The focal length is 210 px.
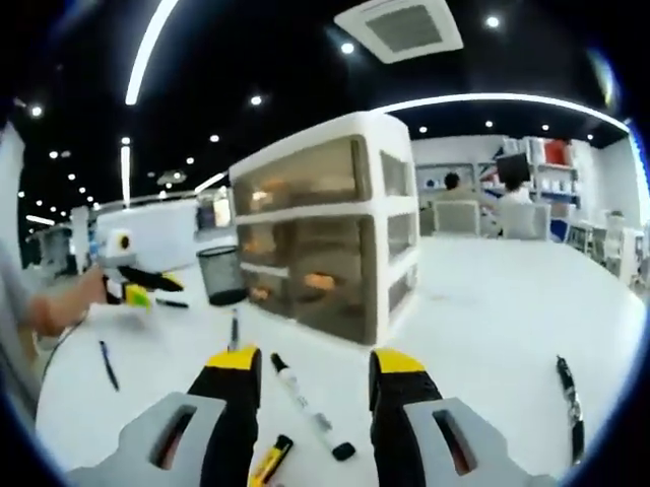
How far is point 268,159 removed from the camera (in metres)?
0.232

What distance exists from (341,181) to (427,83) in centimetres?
332.5

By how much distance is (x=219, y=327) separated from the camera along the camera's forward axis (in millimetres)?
274

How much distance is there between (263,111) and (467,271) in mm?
3628

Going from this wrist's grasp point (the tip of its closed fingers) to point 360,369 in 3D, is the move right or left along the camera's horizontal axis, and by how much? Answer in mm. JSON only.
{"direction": "right", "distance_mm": 27}

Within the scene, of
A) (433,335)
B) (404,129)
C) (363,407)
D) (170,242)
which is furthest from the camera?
(170,242)

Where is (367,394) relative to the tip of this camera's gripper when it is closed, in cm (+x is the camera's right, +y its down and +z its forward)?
(2.8, 6.1, 1.7)

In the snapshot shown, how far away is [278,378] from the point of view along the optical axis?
0.173 m

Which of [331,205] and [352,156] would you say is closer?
[352,156]

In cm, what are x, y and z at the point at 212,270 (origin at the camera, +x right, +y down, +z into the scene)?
(-18.0, 3.2, 33.6)

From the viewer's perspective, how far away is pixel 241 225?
11.80 inches

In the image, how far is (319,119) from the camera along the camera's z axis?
3.385 meters

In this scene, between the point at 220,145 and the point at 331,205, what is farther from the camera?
the point at 220,145

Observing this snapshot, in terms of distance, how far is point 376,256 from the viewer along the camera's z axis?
0.179 m

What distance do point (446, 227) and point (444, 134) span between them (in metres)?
3.386

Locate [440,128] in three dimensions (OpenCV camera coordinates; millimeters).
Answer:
(2613, -2653, 3531)

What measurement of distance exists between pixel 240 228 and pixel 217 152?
4907 mm

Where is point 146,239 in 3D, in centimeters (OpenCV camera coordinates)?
(-58.3, -3.9, 56.0)

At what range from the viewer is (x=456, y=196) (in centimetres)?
178.1

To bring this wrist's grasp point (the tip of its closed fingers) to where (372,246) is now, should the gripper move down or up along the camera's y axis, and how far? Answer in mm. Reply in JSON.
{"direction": "up", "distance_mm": 60}

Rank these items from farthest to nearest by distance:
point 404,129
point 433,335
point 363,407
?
1. point 404,129
2. point 433,335
3. point 363,407

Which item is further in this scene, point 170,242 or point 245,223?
point 170,242

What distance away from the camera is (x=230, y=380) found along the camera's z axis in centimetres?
7.0

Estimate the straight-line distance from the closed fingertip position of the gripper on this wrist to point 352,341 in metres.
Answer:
0.094

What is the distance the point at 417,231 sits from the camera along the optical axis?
286 mm

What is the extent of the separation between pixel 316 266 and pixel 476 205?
1.844 metres

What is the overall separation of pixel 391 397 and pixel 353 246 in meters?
0.137
